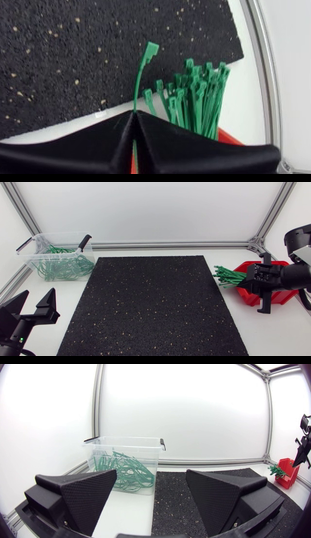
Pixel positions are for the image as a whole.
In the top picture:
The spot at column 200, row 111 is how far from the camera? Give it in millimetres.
209 millimetres
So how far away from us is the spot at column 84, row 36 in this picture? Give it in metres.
0.220 metres
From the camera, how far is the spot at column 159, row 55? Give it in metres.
0.279 metres
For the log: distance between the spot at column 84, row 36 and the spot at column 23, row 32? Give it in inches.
2.8 inches
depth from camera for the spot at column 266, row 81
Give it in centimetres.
46.5 centimetres
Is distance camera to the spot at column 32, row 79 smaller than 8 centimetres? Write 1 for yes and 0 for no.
0
